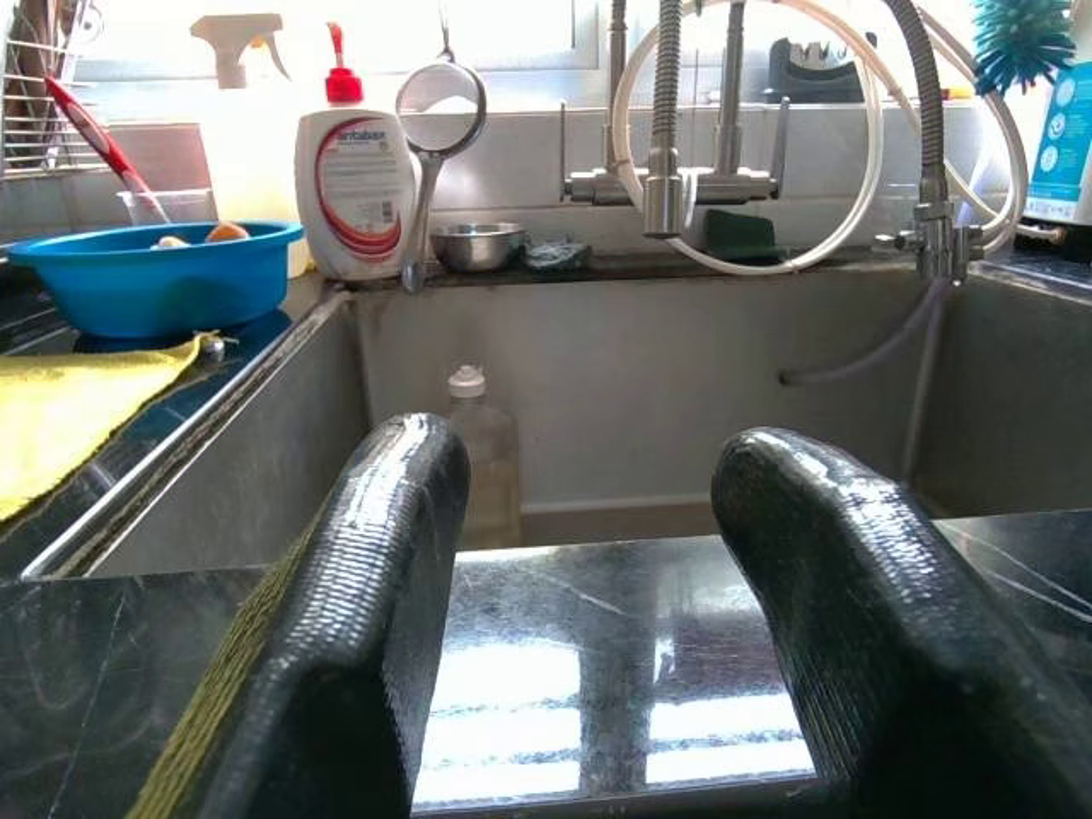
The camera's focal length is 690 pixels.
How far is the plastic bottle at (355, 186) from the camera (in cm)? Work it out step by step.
Actual size ≈ 15.7 cm
Endpoints: (355, 75), (355, 278)
Apparent size = 278 − 75 = 203 px
Depth = focal length × actual size ÷ apparent size = 690 × 15.7 ÷ 203 = 53.4 cm
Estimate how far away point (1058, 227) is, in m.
0.568
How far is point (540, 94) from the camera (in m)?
0.662
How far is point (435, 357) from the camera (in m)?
0.599
